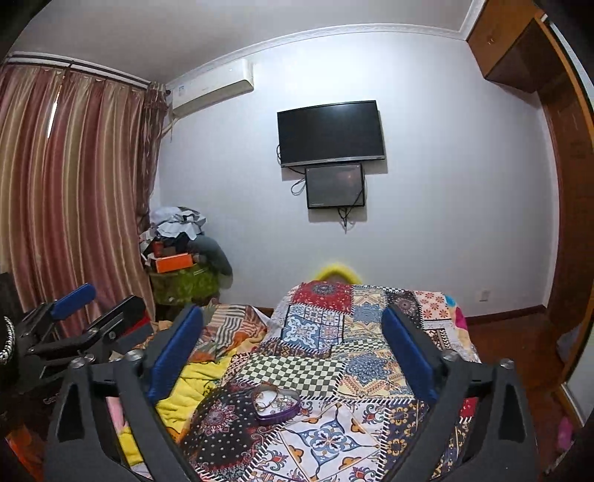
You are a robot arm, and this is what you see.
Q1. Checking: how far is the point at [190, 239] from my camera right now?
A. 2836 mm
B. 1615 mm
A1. B

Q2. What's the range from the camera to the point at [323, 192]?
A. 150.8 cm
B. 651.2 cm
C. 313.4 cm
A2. A

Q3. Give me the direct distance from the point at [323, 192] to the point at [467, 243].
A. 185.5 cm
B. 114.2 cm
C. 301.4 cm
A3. B

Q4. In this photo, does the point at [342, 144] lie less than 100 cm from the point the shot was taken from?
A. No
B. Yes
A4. A

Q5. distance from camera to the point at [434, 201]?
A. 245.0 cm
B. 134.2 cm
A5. B

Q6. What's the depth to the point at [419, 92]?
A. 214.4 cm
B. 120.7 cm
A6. B

